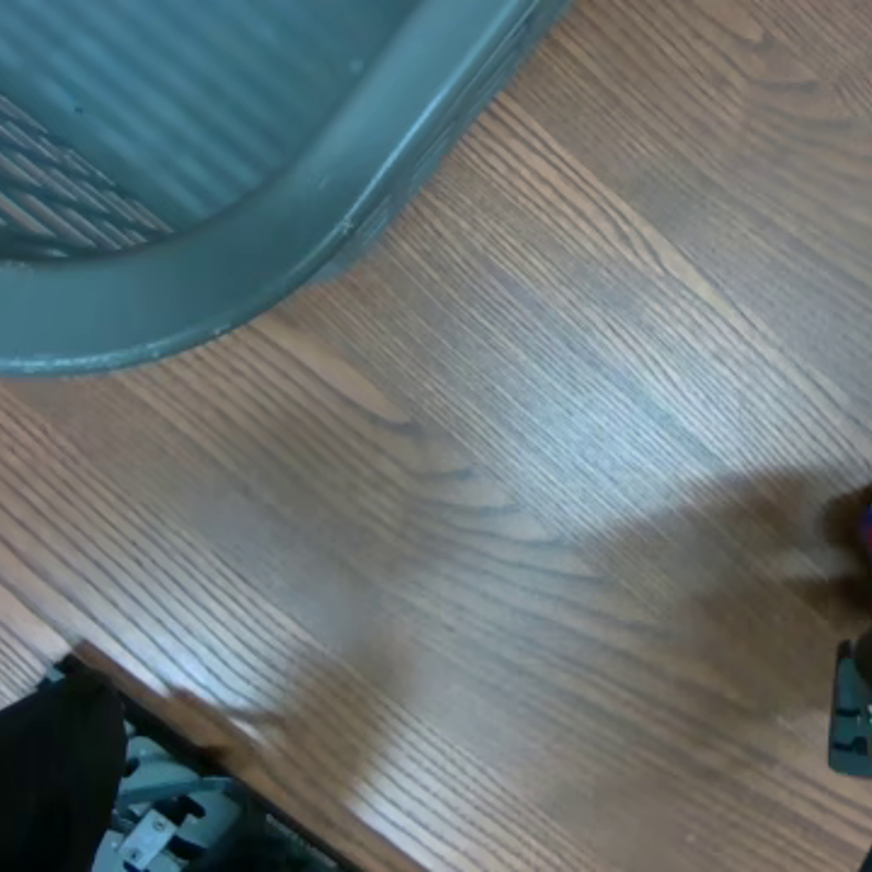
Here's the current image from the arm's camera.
1. right of the claw: the grey basket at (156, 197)? Return a boolean.
false
2. Estimate the vertical offset, in the gripper's frame, from the end-effector axis to the grey basket. (Unit: mm) A rough figure will do.
up 8 mm
3. Teleop check — nudging the hand 200 mm forward, would it still be short of the grey basket? Return a boolean.
true
